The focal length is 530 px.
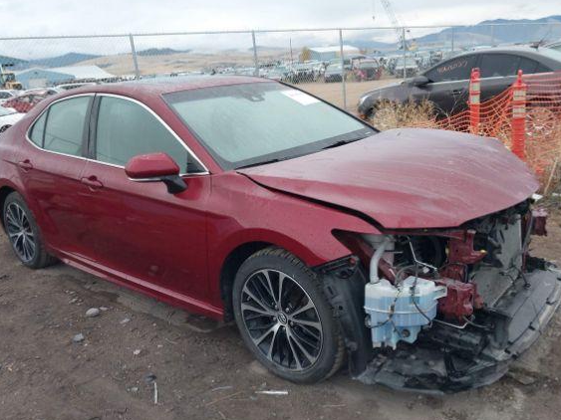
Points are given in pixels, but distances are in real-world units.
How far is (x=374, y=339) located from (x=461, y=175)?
100cm

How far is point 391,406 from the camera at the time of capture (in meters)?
2.71

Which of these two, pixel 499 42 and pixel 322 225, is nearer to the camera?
pixel 322 225

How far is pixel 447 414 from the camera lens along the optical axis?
2.60m

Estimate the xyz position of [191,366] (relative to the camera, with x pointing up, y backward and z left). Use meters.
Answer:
(-0.95, -3.21, 0.54)

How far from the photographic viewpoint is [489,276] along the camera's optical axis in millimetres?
2908

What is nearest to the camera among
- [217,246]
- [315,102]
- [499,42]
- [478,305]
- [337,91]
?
[478,305]

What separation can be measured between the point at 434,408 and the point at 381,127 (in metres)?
5.75

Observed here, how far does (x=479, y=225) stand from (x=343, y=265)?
798 millimetres

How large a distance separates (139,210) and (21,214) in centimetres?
203

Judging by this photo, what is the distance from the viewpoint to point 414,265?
8.64 ft

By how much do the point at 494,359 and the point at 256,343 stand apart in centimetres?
128

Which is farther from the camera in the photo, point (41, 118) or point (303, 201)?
point (41, 118)

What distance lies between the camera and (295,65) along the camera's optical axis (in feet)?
47.9

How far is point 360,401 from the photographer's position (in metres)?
2.76

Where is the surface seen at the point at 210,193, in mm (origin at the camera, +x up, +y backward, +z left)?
(93, -2997, 394)

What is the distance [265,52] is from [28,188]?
26.3ft

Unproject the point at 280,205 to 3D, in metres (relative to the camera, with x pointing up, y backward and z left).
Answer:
(0.02, -2.70, 0.00)

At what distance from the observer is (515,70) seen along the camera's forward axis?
815cm

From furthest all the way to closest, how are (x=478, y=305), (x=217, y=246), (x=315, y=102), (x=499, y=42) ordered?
(x=499, y=42)
(x=315, y=102)
(x=217, y=246)
(x=478, y=305)

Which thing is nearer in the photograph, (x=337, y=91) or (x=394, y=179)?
(x=394, y=179)

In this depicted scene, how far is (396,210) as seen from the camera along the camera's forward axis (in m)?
2.47

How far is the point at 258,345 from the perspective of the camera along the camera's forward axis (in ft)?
10.0
